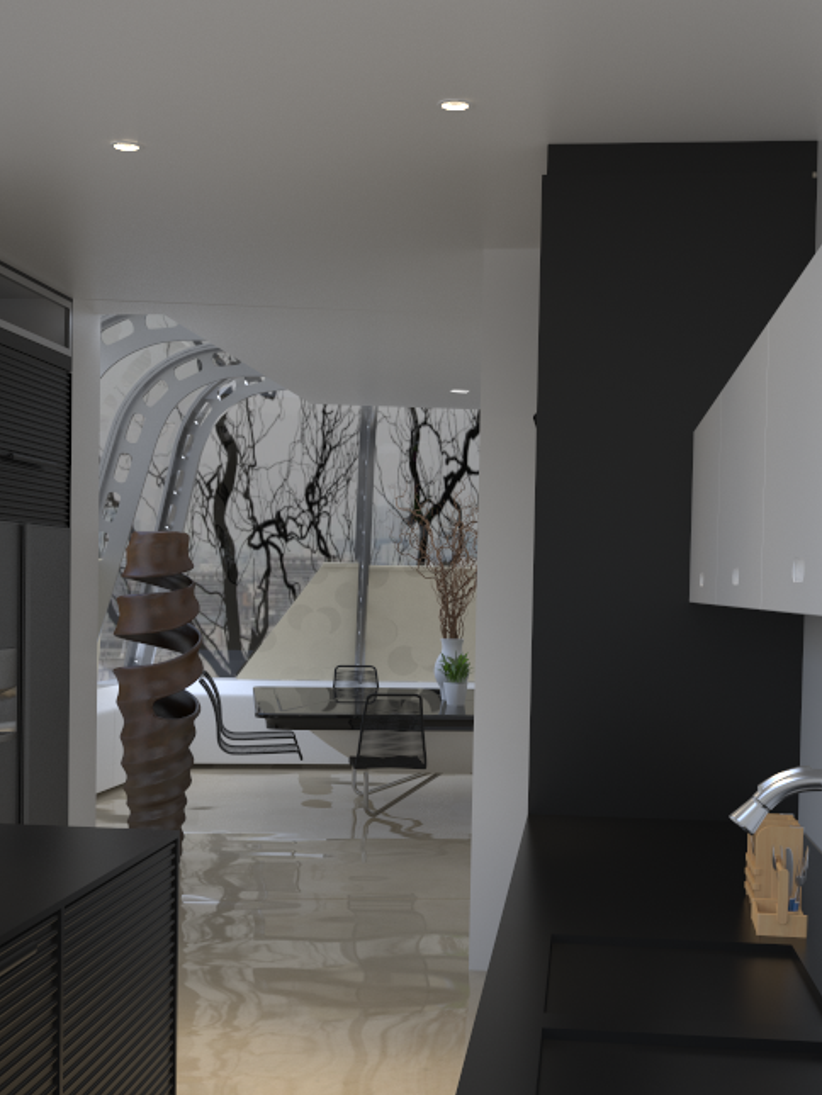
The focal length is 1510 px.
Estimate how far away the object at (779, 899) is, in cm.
312.5
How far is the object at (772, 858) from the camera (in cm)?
336.8
